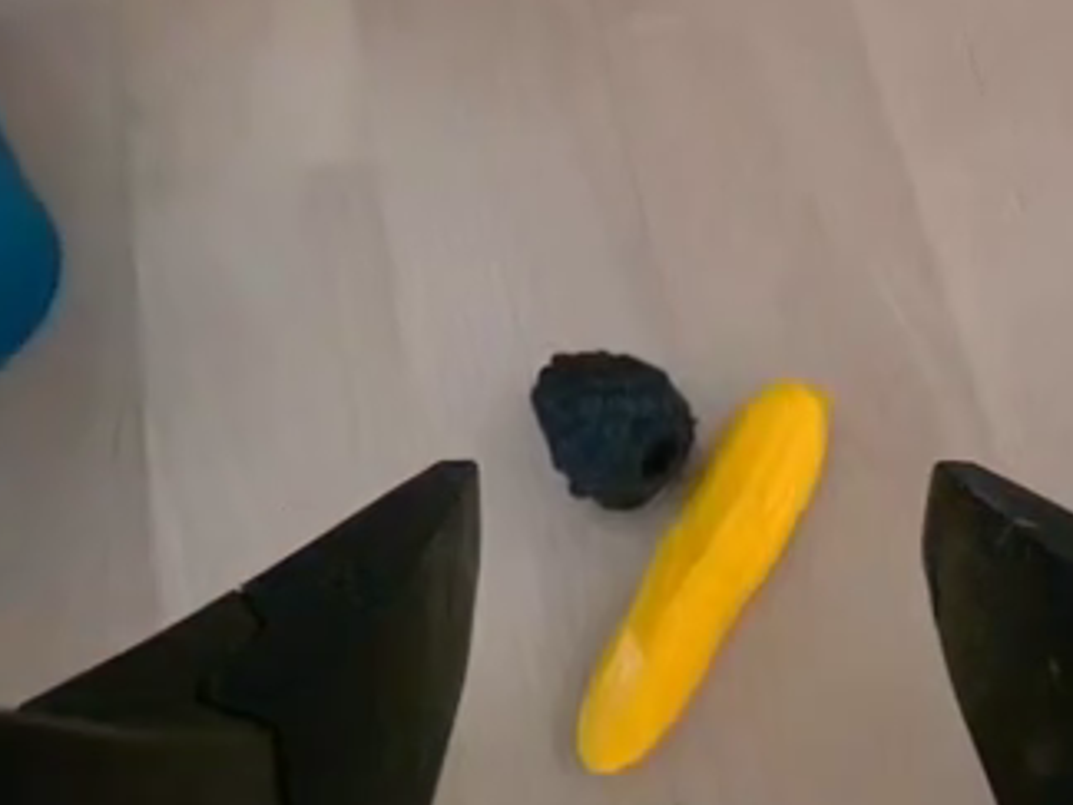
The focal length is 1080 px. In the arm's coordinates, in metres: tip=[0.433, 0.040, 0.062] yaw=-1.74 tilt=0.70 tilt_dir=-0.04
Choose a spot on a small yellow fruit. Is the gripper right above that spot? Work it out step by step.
Small yellow fruit: pixel (723, 544)
Where the gripper would land: (721, 568)
Error right in the image ≈ 0.000 m
Error up in the image ≈ 0.003 m
Image right, in the arm's axes = (cos(yaw), sin(yaw)) = (cos(-1.74), sin(-1.74)) = (-0.168, -0.986)
Image up, in the arm's axes = (-sin(yaw), cos(yaw)) = (0.986, -0.168)
Move = error right × image right + error up × image up = 0.000 × (-0.168, -0.986) + 0.003 × (0.986, -0.168) = (0.003, -0.001) m
New position = tip + move = (0.433, 0.040) + (0.003, -0.001) = (0.436, 0.039) m
Length of the move = √(0.003² + (-0.001)²) = 0.003 m
Lined up (within 0.02 m)? 0.003 < 0.02, so yes
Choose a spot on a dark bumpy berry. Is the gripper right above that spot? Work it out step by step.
Dark bumpy berry: pixel (614, 412)
Where the gripper would land: (721, 568)
Error right in the image ≈ -0.015 m
Error up in the image ≈ 0.022 m
Image right, in the arm's axes = (cos(yaw), sin(yaw)) = (cos(-1.74), sin(-1.74)) = (-0.168, -0.986)
Image up, in the arm's axes = (-sin(yaw), cos(yaw)) = (0.986, -0.168)
Move = error right × image right + error up × image up = -0.015 × (-0.168, -0.986) + 0.022 × (0.986, -0.168) = (0.024, 0.011) m
New position = tip + move = (0.433, 0.040) + (0.024, 0.011) = (0.457, 0.051) m
Length of the move = √(0.024² + 0.011²) = 0.026 m
Lined up (within 0.02 m)? 0.026 ≥ 0.02, so no
